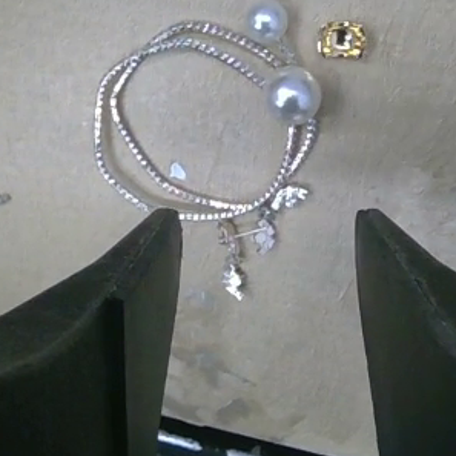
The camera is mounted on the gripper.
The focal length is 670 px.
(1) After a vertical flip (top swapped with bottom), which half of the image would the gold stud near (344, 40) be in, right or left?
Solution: Right
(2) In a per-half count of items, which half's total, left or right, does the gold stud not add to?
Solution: Left
